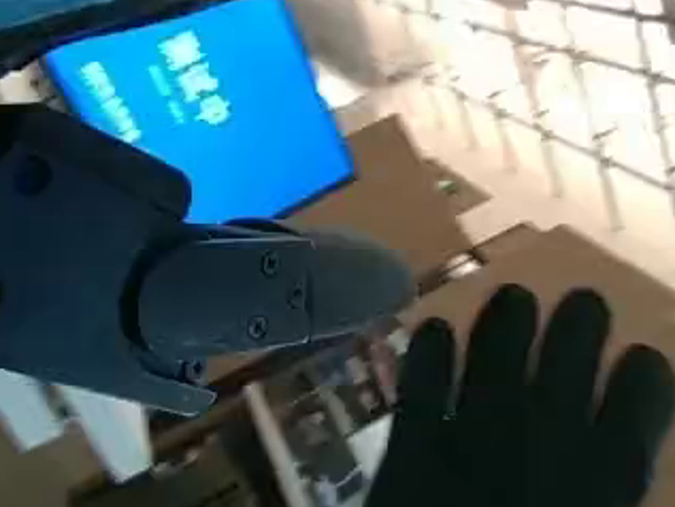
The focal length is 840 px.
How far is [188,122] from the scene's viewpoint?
96.6 cm

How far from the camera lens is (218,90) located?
38.18 inches

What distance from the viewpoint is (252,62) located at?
0.976 m

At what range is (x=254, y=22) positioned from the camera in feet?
3.165
